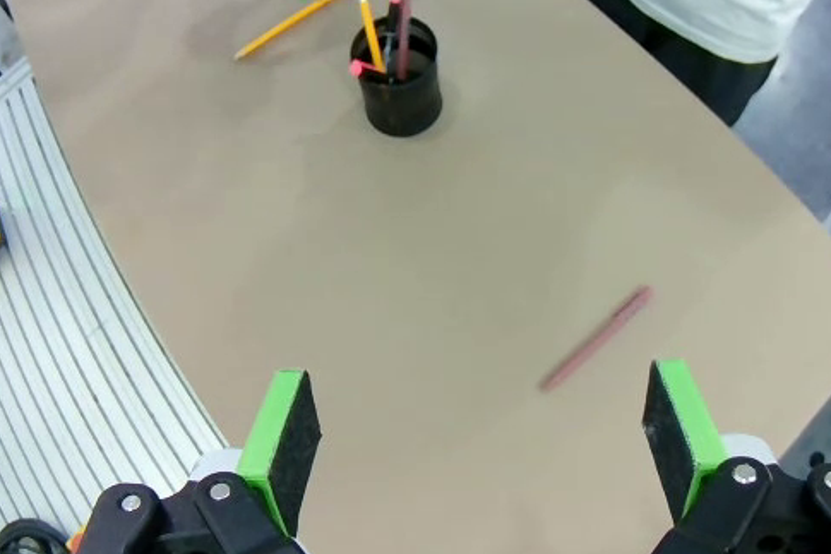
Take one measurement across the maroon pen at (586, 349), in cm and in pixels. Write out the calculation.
Physical size ≈ 13.9 cm
Edges: (544, 390), (650, 289)
Apparent size = √((650 - 544)² + (390 - 289)²) = 146 px
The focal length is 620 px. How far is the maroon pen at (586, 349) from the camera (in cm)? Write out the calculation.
Depth = focal length × physical size / apparent size = 620 × 13.9 / 146 = 59.0 cm
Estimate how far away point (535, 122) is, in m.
0.646
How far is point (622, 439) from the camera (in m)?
0.529
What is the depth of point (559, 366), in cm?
55.5
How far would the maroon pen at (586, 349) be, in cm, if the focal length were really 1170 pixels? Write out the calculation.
Depth = focal length × physical size / apparent size = 1170 × 13.9 / 146 = 111.4 cm
